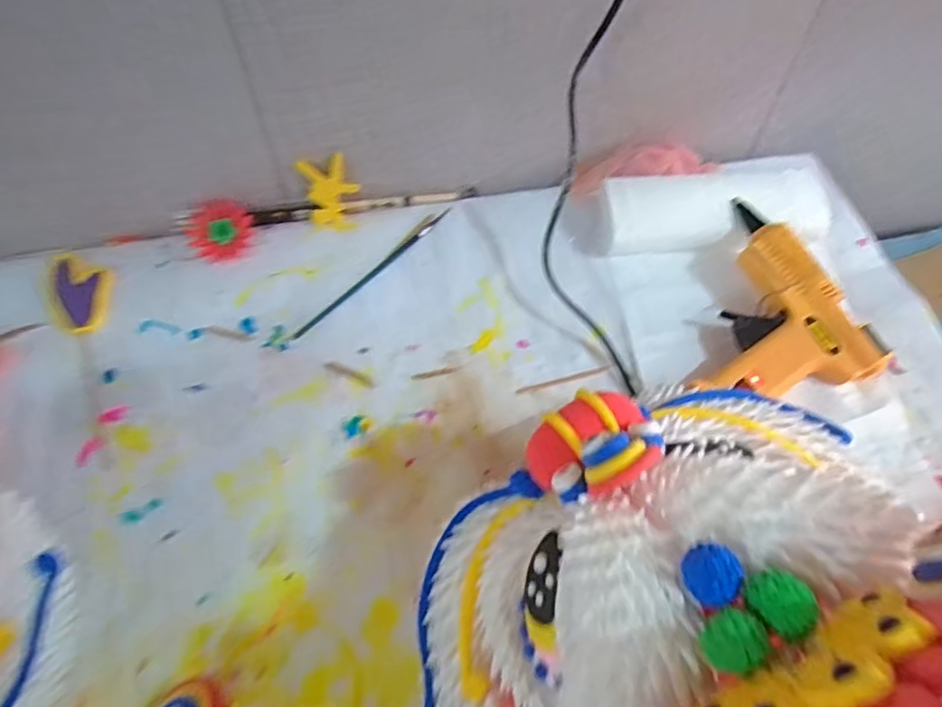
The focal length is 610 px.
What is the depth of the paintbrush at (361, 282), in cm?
46.4
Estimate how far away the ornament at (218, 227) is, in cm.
46.6
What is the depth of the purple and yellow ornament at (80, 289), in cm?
44.8
